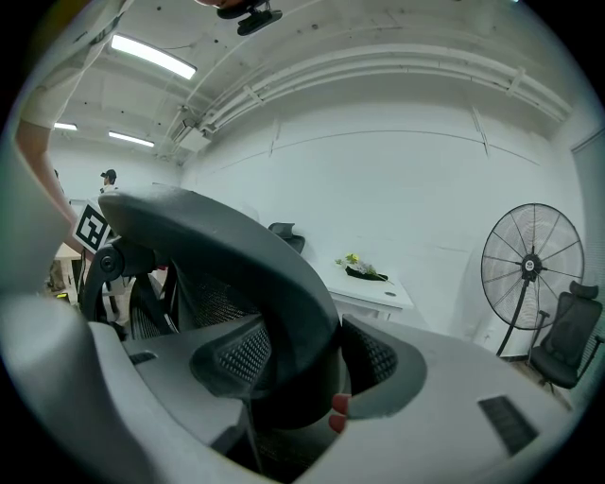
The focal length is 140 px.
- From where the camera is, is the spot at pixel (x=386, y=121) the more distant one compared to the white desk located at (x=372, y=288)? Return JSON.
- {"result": true}
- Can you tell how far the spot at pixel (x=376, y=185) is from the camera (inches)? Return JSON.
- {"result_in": 52.0}
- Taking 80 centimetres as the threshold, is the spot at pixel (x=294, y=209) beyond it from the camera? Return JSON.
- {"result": true}
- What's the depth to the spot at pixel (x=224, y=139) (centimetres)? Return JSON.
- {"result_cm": 283.6}
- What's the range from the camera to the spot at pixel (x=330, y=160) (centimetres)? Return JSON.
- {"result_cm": 156.7}
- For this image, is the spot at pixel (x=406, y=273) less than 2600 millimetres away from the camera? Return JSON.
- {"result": true}
